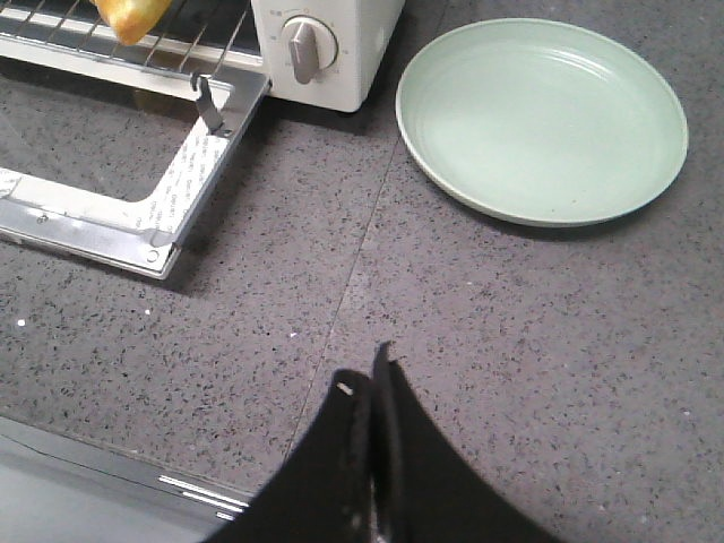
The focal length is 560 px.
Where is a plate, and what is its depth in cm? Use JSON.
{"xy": [541, 123], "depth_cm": 41.2}
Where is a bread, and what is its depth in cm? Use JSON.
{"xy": [131, 17], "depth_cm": 33.6}
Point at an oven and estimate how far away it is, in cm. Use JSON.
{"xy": [117, 204], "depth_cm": 33.6}
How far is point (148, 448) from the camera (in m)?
0.294
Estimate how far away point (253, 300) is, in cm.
34.0
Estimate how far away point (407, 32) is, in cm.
47.7
